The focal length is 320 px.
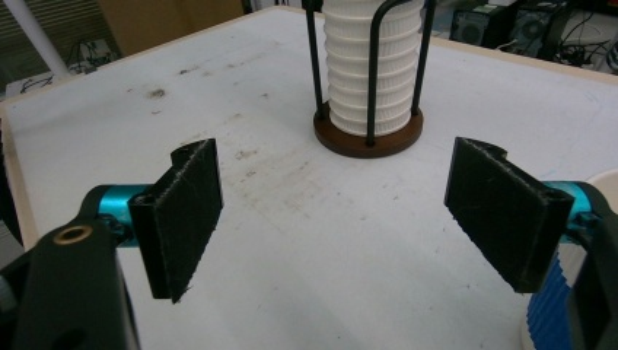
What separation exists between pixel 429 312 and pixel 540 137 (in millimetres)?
205

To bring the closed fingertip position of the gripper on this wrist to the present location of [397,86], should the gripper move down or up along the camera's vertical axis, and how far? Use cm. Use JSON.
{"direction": "up", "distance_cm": 8.1}

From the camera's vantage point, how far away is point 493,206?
0.285 feet

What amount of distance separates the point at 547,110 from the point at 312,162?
23.9cm

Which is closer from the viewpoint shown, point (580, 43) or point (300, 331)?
point (300, 331)

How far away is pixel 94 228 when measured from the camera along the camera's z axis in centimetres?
6.7

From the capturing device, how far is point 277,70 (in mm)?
443

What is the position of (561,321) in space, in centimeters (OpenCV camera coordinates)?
(9.9, 5.7, 12.2)

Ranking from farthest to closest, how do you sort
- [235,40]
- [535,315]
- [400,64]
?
[235,40] → [400,64] → [535,315]

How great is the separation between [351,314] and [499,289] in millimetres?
88

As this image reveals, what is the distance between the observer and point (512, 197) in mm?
79

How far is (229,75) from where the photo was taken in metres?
0.45

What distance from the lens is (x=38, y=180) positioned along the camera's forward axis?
0.31m

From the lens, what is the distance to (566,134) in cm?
27.9

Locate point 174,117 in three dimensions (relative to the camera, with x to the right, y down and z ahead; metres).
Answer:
(-0.160, -0.069, 0.376)

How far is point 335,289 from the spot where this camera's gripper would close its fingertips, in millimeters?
105

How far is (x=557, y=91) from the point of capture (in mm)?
333

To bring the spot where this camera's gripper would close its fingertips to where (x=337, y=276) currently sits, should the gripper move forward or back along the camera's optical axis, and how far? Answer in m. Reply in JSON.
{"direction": "forward", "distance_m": 0.091}

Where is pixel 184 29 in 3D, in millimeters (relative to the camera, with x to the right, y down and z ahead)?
(-713, -837, 1810)

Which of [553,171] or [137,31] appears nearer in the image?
[553,171]

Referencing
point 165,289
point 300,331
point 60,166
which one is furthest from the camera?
point 60,166

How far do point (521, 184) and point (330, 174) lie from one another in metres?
0.20

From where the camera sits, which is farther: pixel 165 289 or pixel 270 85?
pixel 270 85

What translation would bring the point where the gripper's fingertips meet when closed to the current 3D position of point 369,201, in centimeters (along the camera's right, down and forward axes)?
(3.9, 1.3, 13.4)

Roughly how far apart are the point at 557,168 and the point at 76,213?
403mm

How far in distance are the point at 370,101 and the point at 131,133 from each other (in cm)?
27.4

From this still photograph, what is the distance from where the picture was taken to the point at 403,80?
260mm
